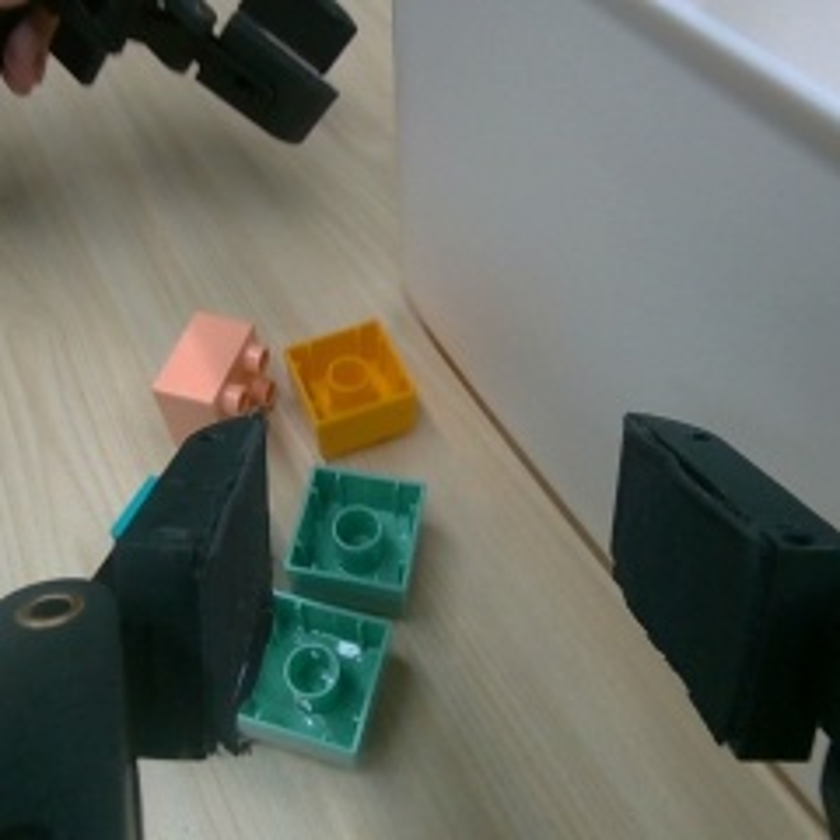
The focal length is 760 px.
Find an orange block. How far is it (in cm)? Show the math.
Pixel: (211, 386)
Edges: (156, 390), (264, 347)
Apparent size = √((264 - 156)² + (390 - 347)²) = 116 px
True size ≈ 3.4 cm
Depth = focal length × true size / apparent size = 760 × 3.4 / 116 = 22.3 cm
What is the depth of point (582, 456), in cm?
19.3
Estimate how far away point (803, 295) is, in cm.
10.7
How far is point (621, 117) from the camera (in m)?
0.12
